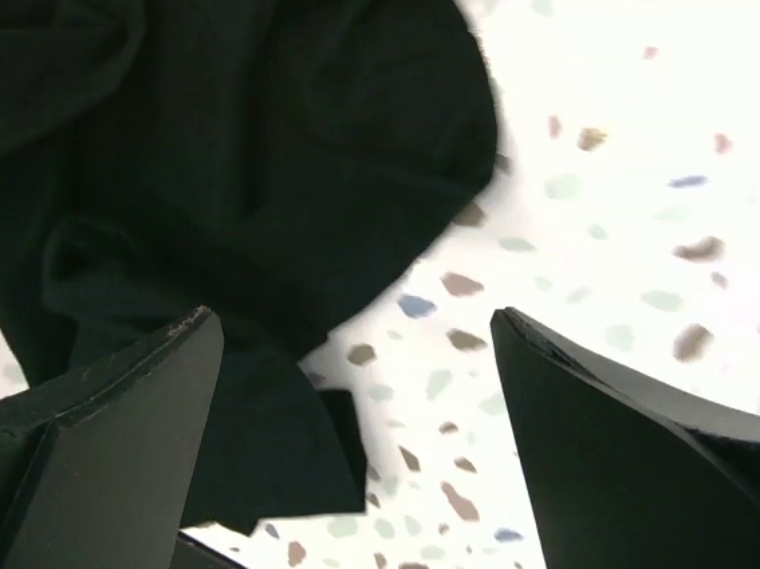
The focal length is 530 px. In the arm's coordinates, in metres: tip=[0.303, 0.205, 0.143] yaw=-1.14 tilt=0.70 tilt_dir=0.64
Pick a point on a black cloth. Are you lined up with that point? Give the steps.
Black cloth: pixel (236, 119)
Going straight down, the gripper lands at: (398, 245)
Offset right in the picture ~ -0.077 m
Offset up in the picture ~ 0.063 m
Picture right, in the arm's axes = (cos(yaw), sin(yaw)) = (cos(-1.14), sin(-1.14)) = (0.418, -0.909)
Picture up, in the arm's axes = (-sin(yaw), cos(yaw)) = (0.909, 0.418)
Move = offset right * picture right + offset up * picture up = -0.077 * (0.418, -0.909) + 0.063 * (0.909, 0.418) = (0.025, 0.096) m
New position = tip + move = (0.303, 0.205) + (0.025, 0.096) = (0.328, 0.301) m
Distance to move = sqrt(0.025**2 + 0.096**2) = 0.099 m
Lined up (within 0.02 m)? 0.099 >= 0.02, so no
